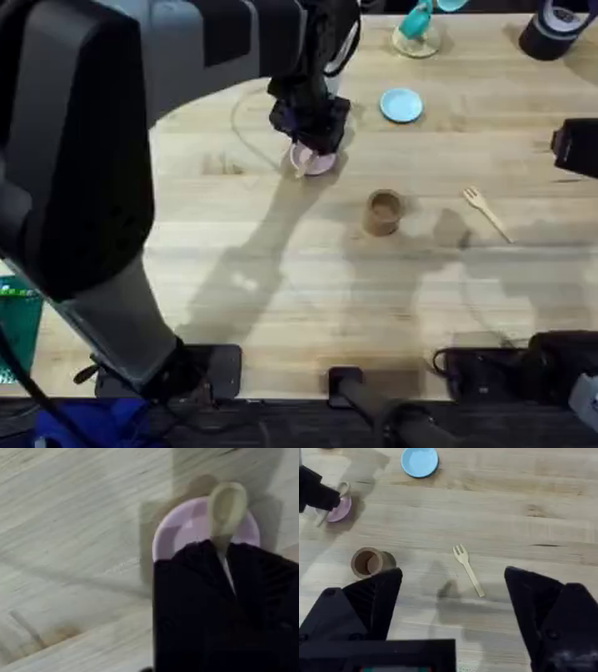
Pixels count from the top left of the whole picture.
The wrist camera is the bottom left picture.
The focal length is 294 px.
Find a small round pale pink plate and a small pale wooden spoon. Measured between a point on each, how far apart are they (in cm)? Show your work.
Small round pale pink plate: pixel (179, 530), depth ≈ 21.7 cm
Small pale wooden spoon: pixel (226, 510), depth ≈ 20.0 cm
Gap in the image plane ≈ 3.3 cm
Depth gap = 21.7 - 20.0 = 1.7 cm
Distance = √(gap in the image plane² + depth gap²) = √(3.3² + 1.7²) = 3.7 cm
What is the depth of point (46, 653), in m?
0.26
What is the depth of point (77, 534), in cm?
21.8
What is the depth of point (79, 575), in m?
0.23
